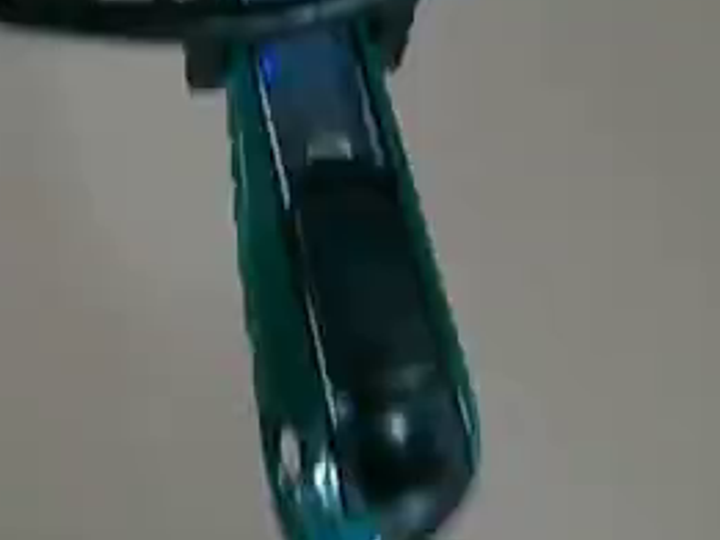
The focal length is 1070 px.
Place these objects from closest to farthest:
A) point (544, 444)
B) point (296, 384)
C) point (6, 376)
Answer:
point (296, 384), point (6, 376), point (544, 444)

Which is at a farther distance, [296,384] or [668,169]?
[668,169]

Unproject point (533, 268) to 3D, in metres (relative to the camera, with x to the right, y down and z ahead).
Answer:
(0.088, -0.002, 0.579)

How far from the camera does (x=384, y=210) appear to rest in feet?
0.545

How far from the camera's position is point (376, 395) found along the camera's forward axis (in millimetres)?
153

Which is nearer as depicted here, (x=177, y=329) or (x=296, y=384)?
(x=296, y=384)

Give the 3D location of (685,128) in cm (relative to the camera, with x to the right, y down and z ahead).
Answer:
(17.1, -7.7, 60.2)

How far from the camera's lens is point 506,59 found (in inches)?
23.05

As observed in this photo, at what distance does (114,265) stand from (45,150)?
0.230 feet

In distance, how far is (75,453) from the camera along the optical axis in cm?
52.5

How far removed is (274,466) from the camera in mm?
163

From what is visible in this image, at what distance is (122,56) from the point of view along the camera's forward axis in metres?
0.545

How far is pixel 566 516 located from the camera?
0.572 m

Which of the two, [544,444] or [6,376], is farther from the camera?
[544,444]

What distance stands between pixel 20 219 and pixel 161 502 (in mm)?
159

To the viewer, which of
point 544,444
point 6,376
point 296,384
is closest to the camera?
point 296,384

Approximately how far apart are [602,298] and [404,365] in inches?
17.52

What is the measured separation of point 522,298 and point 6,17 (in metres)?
0.436

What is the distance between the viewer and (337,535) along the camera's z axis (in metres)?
0.154

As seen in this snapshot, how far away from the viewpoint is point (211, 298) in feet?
1.785

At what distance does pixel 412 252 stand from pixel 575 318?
0.429 m

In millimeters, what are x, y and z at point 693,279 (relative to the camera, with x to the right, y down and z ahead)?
(171, 3, 596)
